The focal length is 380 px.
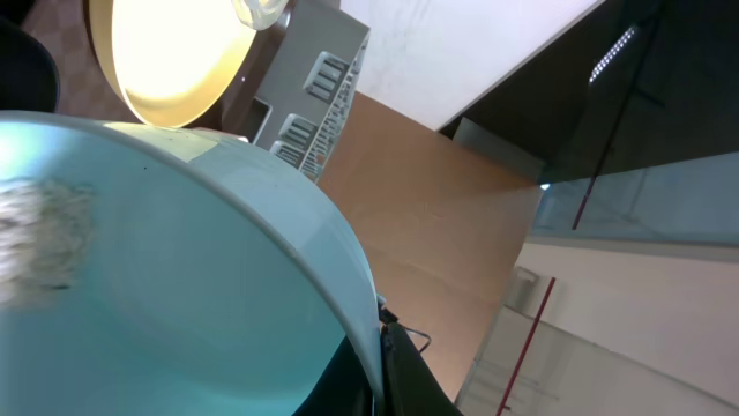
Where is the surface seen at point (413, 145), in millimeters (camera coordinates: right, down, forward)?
(129, -199, 1166)

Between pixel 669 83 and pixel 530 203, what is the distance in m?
0.77

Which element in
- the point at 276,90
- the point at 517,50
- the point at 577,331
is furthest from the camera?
the point at 577,331

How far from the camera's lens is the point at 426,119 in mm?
1162

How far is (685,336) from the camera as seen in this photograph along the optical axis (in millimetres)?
1795

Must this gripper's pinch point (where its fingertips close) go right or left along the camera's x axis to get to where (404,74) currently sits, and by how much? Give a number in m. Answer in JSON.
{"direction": "right", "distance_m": 0.082}

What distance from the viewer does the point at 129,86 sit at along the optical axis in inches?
9.38

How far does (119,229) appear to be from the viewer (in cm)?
12.0

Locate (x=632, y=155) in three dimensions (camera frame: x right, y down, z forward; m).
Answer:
(1.156, -0.239, 1.653)

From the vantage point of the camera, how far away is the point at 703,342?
171.5cm

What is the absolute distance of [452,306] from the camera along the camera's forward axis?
115.6 cm

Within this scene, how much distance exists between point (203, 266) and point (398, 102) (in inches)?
41.37

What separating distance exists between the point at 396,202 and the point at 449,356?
1.635 feet

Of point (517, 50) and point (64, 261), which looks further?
point (517, 50)

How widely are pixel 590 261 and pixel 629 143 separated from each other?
3.627 feet

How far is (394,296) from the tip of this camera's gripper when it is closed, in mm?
1067

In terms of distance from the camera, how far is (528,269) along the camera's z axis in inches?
119.55

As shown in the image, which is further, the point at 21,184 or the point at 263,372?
the point at 263,372

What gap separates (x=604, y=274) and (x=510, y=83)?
202.6 centimetres

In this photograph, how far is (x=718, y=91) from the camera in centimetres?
136.4

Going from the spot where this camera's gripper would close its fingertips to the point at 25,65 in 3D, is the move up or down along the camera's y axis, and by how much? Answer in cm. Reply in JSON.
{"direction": "up", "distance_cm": 8.5}

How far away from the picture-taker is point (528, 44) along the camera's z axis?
0.67 metres

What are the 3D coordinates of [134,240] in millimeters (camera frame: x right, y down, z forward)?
(-79, 10, 123)

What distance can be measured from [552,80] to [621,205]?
158.4cm

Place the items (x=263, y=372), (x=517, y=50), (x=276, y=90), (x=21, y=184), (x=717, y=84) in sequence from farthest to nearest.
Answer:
(x=717, y=84) > (x=517, y=50) > (x=276, y=90) > (x=263, y=372) > (x=21, y=184)

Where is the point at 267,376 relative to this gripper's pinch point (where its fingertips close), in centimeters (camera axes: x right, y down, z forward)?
(-3.7, 2.6, 3.9)
